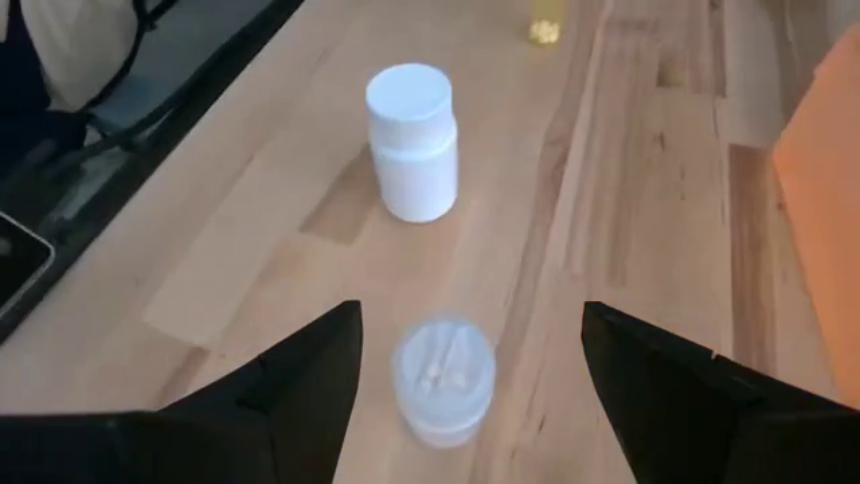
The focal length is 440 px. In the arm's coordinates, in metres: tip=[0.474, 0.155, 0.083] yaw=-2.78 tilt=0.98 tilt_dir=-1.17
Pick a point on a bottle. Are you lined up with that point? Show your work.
Bottle: at (441, 379)
Where the gripper would land if lowered straight down: (477, 355)
Error right in the image ≈ -0.011 m
Error up in the image ≈ -0.007 m
Image right, in the arm's axes = (cos(yaw), sin(yaw)) = (cos(-2.78), sin(-2.78)) = (-0.935, -0.354)
Image up, in the arm's axes = (-sin(yaw), cos(yaw)) = (0.354, -0.935)
Move = error right × image right + error up × image up = -0.011 × (-0.935, -0.354) + (-0.007) × (0.354, -0.935) = (0.008, 0.010) m
Target = tip + move = (0.474, 0.155) + (0.008, 0.010) = (0.482, 0.165) m
Distance to move = √(0.008² + 0.010²) = 0.013 m
Lined up (within 0.02 m)? 0.013 < 0.02, so yes
